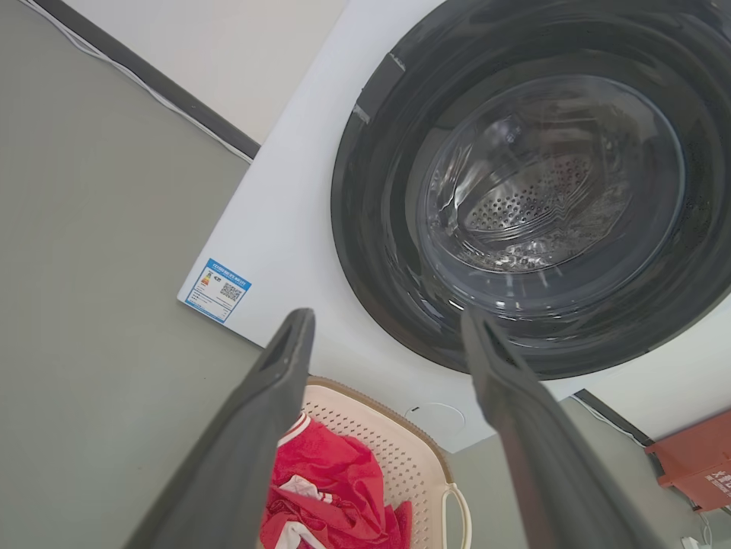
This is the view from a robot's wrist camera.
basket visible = Yes.
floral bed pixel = Not in frame.
